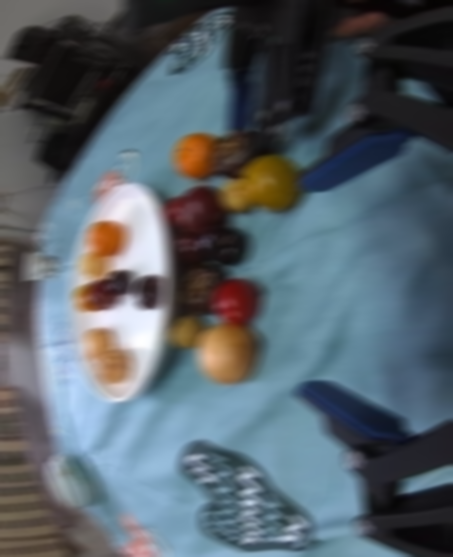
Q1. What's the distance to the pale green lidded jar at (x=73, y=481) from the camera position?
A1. 0.348 meters

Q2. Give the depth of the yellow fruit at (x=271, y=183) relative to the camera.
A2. 0.159 meters

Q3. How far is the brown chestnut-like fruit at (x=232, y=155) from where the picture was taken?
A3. 0.187 meters

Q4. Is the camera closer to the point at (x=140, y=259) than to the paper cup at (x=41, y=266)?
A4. Yes

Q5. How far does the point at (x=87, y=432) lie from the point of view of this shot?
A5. 0.394 meters

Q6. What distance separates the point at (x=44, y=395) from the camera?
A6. 0.906 meters

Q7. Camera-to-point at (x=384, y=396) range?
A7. 0.123 meters

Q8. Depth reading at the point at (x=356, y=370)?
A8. 0.138 meters

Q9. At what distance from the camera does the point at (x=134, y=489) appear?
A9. 0.283 meters

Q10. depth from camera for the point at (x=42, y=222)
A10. 1.120 meters

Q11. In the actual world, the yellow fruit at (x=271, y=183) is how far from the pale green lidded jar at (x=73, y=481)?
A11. 0.600 meters

